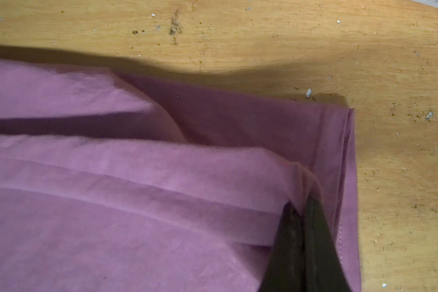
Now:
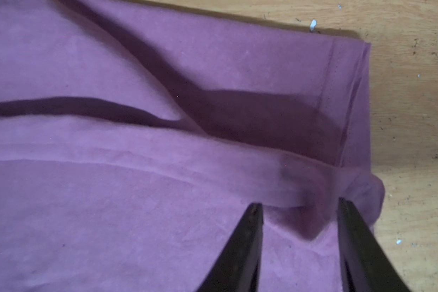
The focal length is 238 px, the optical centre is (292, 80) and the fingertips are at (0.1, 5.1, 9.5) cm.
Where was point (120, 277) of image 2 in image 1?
out of view
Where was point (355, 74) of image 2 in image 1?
[343, 133]
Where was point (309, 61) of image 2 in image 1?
[304, 123]
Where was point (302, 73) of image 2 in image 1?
[299, 132]
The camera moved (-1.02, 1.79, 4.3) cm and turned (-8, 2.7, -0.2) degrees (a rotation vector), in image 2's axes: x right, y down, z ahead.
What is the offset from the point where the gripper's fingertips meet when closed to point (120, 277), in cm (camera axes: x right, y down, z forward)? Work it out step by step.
Same point in image 1: out of view, so can't triangulate
Depth ~ 14.0 cm
Right of the camera ~ -10.2 cm
Down from the camera ~ 10.8 cm
From the fingertips = (right, down, depth) - fingertips = (-10.2, 10.8, 14.0) - (0.1, 5.1, 9.5) = (-10.3, 5.7, 4.5) cm
If I closed now, would that point be between the fingertips? no
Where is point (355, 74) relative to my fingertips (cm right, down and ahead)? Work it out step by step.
Same point in image 1: (343, 133)
Lens distortion: small
Corrected for the turn = (343, 133) rotated by (8, -2.7, 0.2) degrees = (330, 99)
Parallax in x = 330 - 355 = -25 px
Pixels from centre = 330 - 292 = 38 px
Depth = (focal length * move right - pixels from centre * move ahead) / parallax = (238 * (-1.02) - 38 * 4.3) / (-25) = (-242.76 - 163.4) / (-25) = -406.16 / (-25) = 16.2 cm
Right of the camera = (x - centre x) * depth / focal length = (355 - 292) * 16.2 / 238 = 4.3 cm
Down from the camera = (y - centre y) * depth / focal length = (74 - 80) * 16.2 / 238 = -0.4 cm
From the fingertips = (right, down, depth) - fingertips = (4.3, -0.4, 16.2) - (0.1, 5.1, 9.5) = (4.2, -5.5, 6.7) cm
If I closed now, would that point be between the fingertips? no
